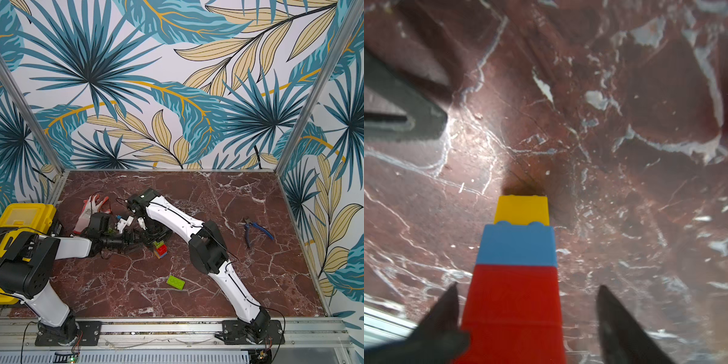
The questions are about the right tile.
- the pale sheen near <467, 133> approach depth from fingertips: 5.3 cm
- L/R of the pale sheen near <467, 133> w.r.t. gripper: Left
